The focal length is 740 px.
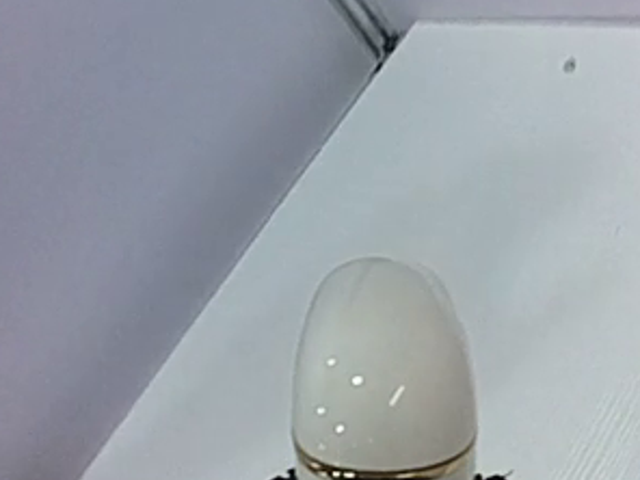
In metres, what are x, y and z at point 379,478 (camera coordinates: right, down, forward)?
(0.006, 0.026, 0.077)

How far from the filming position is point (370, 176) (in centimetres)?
68.3

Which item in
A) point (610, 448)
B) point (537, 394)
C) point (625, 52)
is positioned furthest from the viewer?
point (625, 52)

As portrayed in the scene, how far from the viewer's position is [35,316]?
0.675 m

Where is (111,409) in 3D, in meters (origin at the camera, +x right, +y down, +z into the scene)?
(-0.218, 0.181, 0.744)

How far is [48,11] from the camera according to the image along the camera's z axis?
61.4cm

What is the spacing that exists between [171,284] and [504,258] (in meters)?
0.369

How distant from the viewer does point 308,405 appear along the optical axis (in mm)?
83

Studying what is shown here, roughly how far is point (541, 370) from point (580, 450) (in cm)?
6.5

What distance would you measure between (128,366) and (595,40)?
55.7 cm

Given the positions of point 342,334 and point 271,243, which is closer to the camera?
point 342,334

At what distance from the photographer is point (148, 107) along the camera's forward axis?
0.698 metres

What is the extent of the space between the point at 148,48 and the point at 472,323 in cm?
40.3

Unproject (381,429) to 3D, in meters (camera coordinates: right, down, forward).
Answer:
(0.006, 0.020, 0.077)

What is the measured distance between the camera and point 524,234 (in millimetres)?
532

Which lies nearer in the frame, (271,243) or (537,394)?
(537,394)

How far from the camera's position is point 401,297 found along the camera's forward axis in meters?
0.089

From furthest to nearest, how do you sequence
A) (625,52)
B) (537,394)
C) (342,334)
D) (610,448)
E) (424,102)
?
(424,102) > (625,52) > (537,394) > (610,448) > (342,334)

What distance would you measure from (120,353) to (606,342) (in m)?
0.487

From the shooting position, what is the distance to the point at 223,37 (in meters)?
0.732

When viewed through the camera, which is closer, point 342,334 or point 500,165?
point 342,334

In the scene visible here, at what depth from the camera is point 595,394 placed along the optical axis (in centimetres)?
42.4

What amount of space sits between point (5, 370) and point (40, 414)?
6.0 cm
